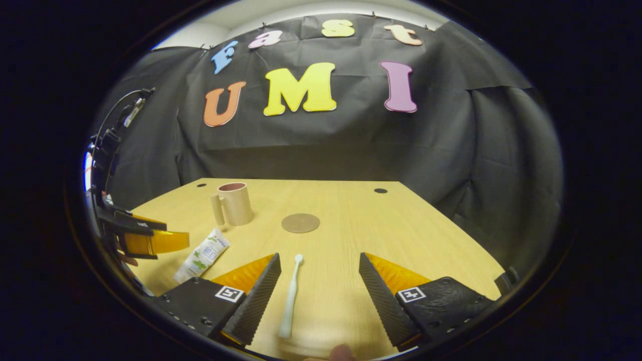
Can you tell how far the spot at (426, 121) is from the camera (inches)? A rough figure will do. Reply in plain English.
I'd estimate 22 in.
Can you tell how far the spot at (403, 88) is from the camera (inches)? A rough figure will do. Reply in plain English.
I'd say 20 in.
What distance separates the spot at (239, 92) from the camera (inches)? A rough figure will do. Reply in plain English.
Depth: 26 in.
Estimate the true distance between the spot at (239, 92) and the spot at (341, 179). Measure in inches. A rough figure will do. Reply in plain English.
approx 31 in
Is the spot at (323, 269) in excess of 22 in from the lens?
no
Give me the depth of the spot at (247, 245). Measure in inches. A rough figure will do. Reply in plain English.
11 in from the camera.
